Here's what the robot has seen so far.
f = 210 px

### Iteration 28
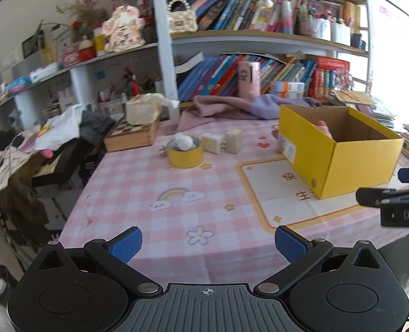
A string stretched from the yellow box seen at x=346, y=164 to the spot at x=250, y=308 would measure 352 mm.
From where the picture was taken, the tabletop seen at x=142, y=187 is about 425 mm away.

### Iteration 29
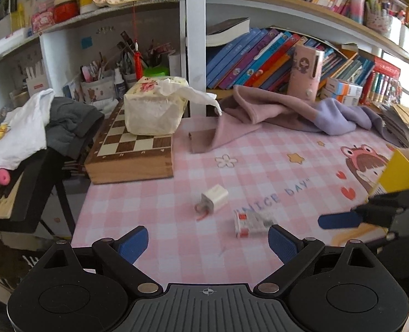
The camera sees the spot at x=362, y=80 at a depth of 551 mm.
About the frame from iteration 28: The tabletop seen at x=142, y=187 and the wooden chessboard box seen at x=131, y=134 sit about 219 mm from each other.
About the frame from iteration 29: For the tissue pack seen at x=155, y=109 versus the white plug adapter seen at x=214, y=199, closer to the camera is the white plug adapter.
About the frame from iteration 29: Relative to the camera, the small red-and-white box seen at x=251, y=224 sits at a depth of 251 mm.
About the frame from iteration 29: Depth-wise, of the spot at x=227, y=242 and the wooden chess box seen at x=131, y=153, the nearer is the spot at x=227, y=242.
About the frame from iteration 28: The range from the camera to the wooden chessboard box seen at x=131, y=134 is 574 mm.
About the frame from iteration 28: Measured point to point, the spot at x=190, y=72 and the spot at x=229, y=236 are 710 mm apart.
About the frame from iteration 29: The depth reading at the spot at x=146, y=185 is 326 mm.
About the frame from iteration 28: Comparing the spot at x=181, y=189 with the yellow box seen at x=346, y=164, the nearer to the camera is the yellow box seen at x=346, y=164.
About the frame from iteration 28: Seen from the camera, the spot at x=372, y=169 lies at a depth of 320 mm.
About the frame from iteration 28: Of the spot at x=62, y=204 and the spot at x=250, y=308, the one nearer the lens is the spot at x=250, y=308.
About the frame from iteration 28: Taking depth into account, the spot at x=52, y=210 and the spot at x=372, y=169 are 1513 mm apart.
